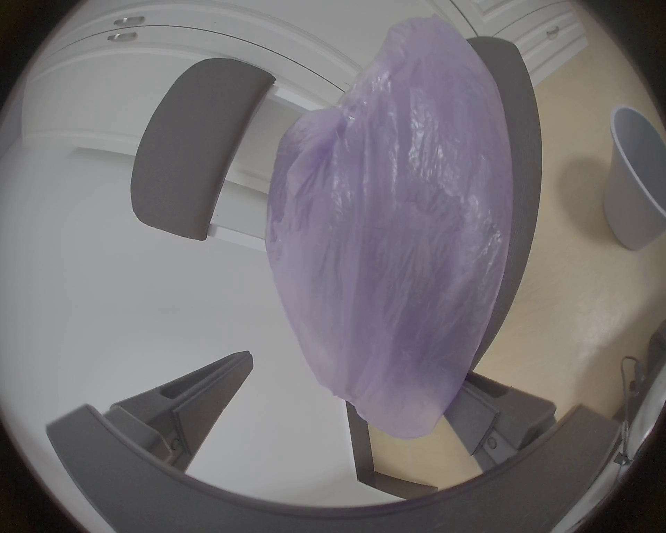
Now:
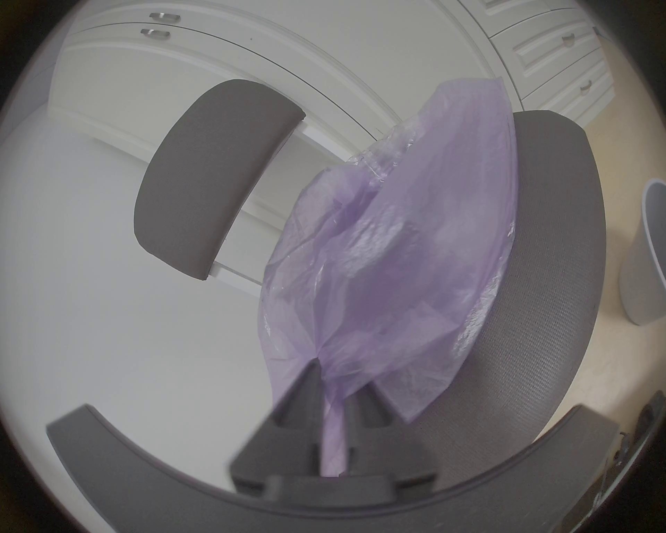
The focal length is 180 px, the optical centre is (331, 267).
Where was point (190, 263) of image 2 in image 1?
[188, 225]
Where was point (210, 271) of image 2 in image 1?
[208, 231]
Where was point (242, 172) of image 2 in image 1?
[225, 135]
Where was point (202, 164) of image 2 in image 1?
[188, 135]
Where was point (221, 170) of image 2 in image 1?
[206, 137]
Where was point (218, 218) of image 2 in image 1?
[209, 179]
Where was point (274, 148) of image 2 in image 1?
[251, 111]
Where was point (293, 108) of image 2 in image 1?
[264, 74]
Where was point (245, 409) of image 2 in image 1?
[261, 369]
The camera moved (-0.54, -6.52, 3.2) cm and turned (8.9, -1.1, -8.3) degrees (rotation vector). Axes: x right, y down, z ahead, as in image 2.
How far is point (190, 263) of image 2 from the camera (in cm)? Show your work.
In image 1: (188, 225)
Lens distortion: too large to triangulate
Depth ≈ 26.5 cm
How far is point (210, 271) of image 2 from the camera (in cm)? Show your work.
In image 1: (208, 231)
Lens distortion: too large to triangulate
Depth ≈ 30.0 cm
